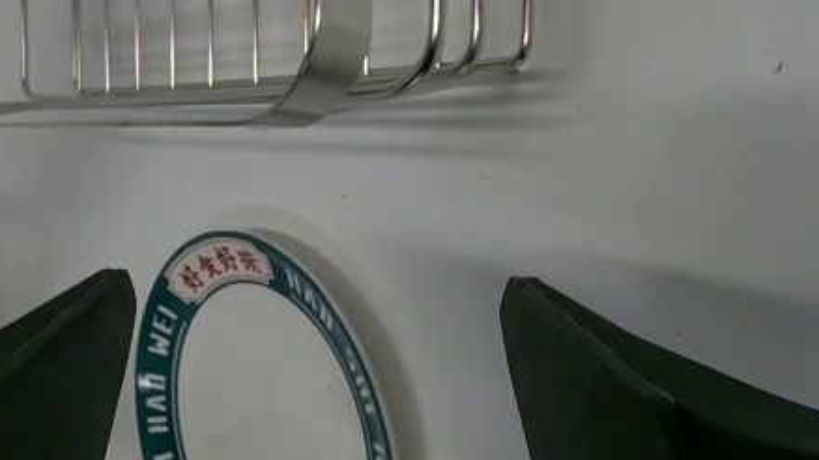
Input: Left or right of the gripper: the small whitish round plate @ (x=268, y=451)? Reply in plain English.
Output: With respect to the fingers, the small whitish round plate @ (x=268, y=451) is located on the left.
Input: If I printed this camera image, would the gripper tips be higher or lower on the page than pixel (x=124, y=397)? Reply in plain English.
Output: The gripper tips are higher in the camera image.
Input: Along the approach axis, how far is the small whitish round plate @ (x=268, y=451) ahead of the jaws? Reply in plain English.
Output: Measured along the approach axis, the fingertips are short of the small whitish round plate @ (x=268, y=451) by 1.6 inches.
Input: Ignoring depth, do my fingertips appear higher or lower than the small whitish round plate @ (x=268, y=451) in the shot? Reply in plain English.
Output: In the shot, the fingertips appear higher than the small whitish round plate @ (x=268, y=451).
